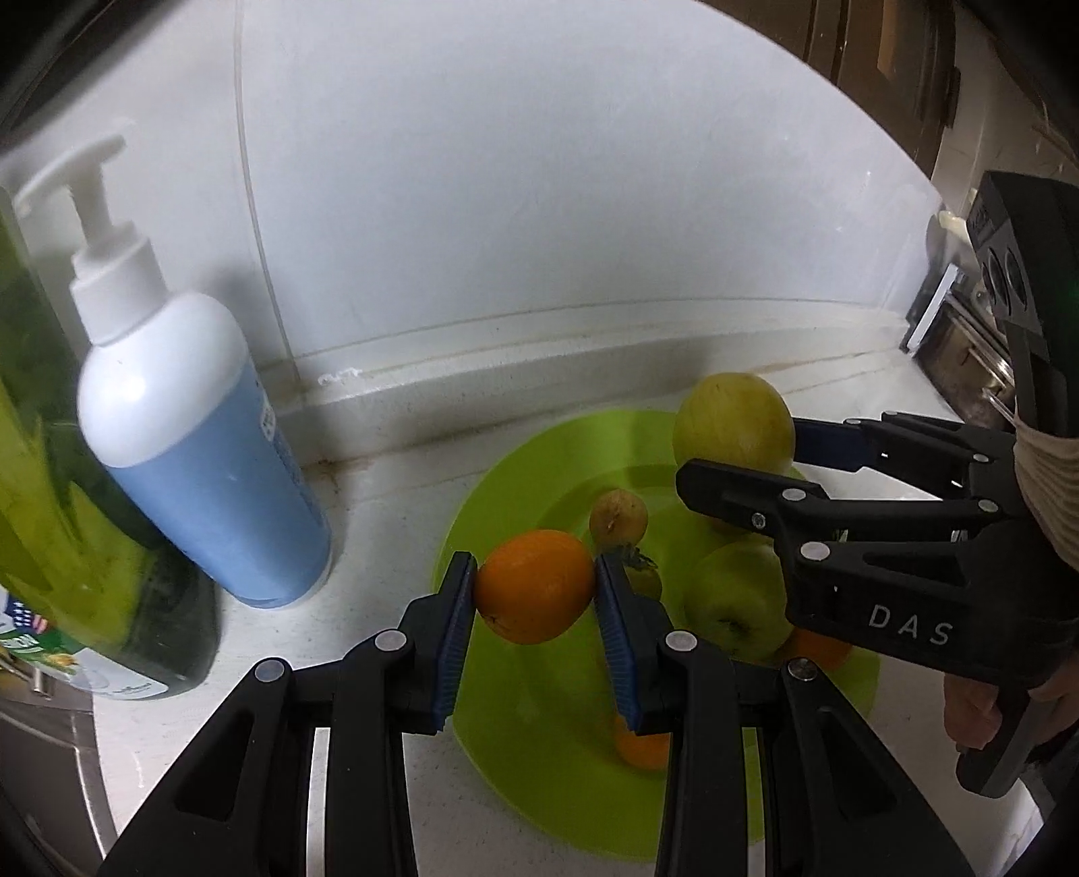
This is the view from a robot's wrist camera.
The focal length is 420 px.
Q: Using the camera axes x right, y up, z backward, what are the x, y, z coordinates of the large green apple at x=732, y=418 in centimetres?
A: (7.0, 1.4, -13.5)
